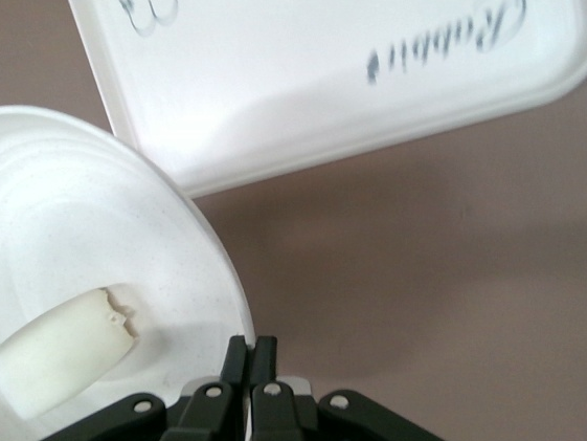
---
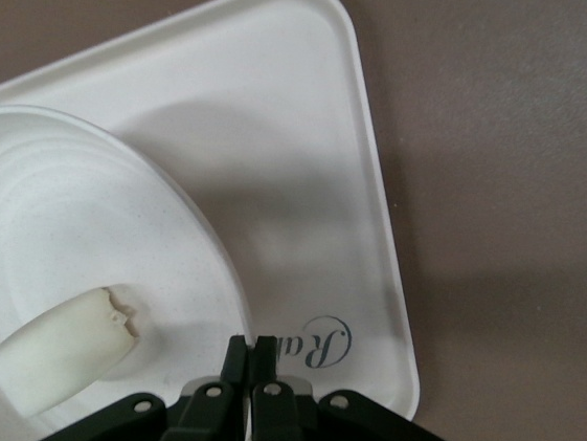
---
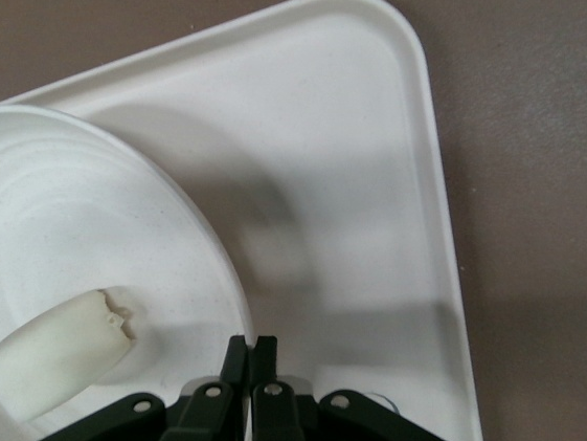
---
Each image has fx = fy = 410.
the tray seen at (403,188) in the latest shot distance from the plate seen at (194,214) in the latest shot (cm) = 8.0
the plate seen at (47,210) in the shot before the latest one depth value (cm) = 17.9
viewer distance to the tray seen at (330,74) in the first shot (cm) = 25.0
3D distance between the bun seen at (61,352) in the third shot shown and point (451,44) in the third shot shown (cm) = 19.3
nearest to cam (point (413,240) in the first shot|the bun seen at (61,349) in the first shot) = bun seen at (61,349) in the first shot
